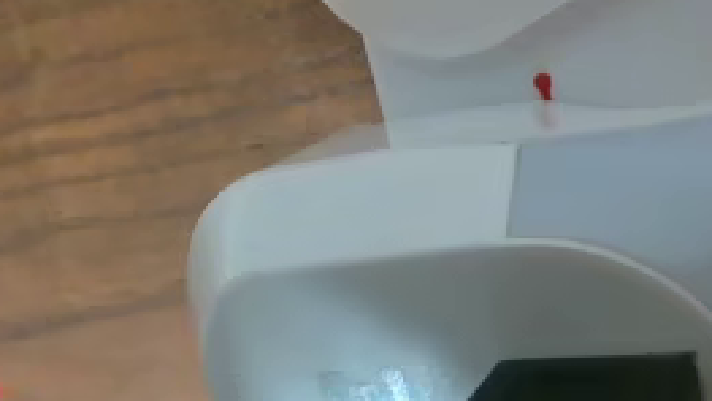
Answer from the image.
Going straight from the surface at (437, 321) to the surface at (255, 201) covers one inch.
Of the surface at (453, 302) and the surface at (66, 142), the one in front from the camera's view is the surface at (453, 302).
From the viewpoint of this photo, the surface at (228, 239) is three inches away.
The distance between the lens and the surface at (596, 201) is three inches.
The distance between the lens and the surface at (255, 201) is three inches.
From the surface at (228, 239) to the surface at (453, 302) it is one inch.
